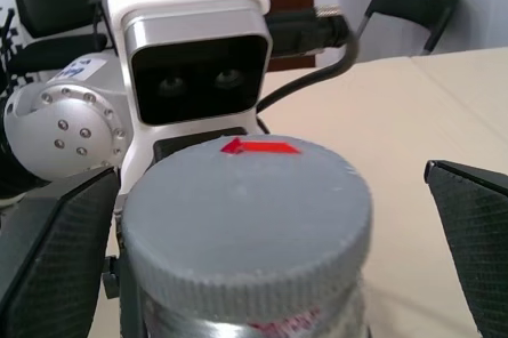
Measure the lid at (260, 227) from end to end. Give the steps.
Real span ≈ 4.2 cm
Opposite edges: (123, 227), (369, 227)
Span in the image = 369 - 123 = 246 px
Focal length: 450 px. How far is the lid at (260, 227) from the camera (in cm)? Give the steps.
Distance from the camera = focal length * real span / span in the image = 450 * 4.2 / 246 = 7.7 cm
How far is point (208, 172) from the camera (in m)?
0.092
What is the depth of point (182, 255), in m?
0.071
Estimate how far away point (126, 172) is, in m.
0.166
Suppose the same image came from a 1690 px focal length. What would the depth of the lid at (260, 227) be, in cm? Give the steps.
Distance from the camera = focal length * real span / span in the image = 1690 * 4.2 / 246 = 28.9 cm
